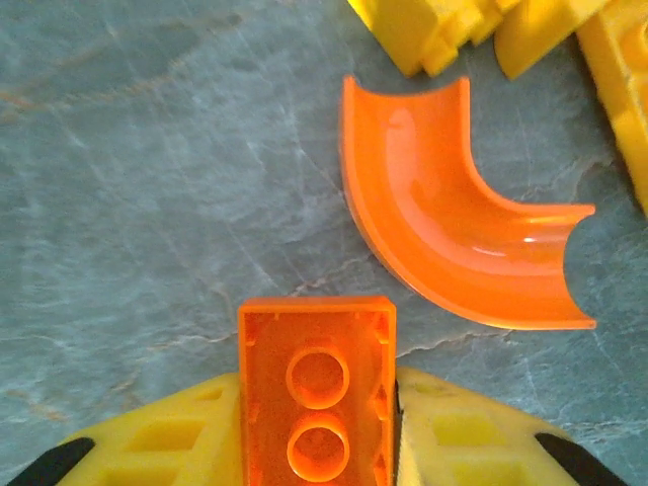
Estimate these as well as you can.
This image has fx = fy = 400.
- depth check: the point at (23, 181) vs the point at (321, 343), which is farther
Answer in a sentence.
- Between the point at (23, 181) and the point at (321, 343), the more distant from the lens is the point at (23, 181).
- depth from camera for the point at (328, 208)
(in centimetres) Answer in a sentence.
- From the look of it, the point at (328, 208) is 11.6 cm from the camera.
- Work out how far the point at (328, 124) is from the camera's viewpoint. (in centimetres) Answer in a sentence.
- The distance from the camera to the point at (328, 124) is 11.7 cm.
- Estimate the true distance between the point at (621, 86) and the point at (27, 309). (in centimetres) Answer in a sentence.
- The point at (621, 86) and the point at (27, 309) are 17.7 cm apart.
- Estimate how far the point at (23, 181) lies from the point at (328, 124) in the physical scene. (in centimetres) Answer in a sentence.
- The 3D distance between the point at (328, 124) and the point at (23, 181) comes to 9.0 cm.
